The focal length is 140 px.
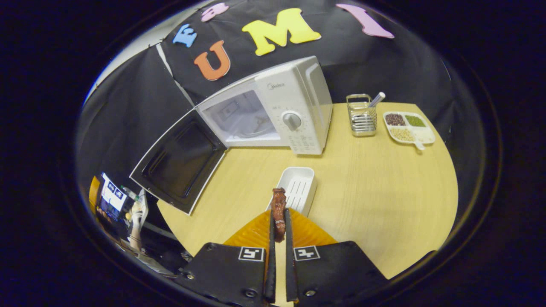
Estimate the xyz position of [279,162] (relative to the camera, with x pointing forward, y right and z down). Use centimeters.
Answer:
(35.7, 1.3, 1.7)

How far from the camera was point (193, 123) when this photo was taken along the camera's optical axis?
400 mm

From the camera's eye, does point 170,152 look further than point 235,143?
No

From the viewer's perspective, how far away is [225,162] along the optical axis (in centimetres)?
46.8

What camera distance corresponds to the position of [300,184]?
0.867ft

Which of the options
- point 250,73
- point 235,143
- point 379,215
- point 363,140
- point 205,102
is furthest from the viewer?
point 250,73

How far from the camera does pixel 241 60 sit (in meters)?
0.55

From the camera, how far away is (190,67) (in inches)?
22.57

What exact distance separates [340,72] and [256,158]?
529 mm

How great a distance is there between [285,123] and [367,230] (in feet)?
0.87

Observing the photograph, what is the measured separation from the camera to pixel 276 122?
0.904 ft

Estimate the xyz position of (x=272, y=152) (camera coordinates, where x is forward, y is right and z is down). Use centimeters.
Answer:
(39.7, -0.5, -1.3)

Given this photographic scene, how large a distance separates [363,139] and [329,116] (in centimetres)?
12.2

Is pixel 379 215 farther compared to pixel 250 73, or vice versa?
pixel 250 73

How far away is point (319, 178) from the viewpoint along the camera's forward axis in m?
0.27

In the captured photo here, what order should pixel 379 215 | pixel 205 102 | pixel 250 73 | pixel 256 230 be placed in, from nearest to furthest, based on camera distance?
pixel 256 230 < pixel 379 215 < pixel 205 102 < pixel 250 73

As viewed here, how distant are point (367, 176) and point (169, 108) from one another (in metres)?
1.19

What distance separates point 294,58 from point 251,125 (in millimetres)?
412

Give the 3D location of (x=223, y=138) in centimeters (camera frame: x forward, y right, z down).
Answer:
(49.3, -19.5, -7.8)

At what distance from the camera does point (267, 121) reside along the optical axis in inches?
18.14

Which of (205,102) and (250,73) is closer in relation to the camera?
(205,102)

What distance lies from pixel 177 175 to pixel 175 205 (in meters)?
0.10

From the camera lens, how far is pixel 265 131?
422 mm
